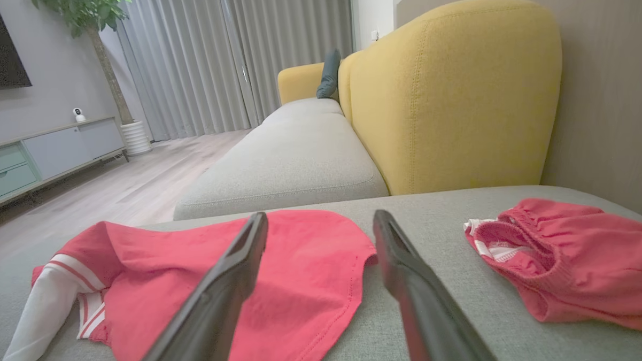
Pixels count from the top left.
**which of pixel column 248, row 334 and pixel column 402, row 262 does the camera see from farther away**
That would be pixel column 248, row 334.

**How far away from the viewer does pixel column 194, row 225 sit? Answer in cm.**
Somewhere near 44.4 centimeters.

**Please report the distance between the lens and pixel column 276, row 309. Answer in cm.**
About 22.4 centimeters.

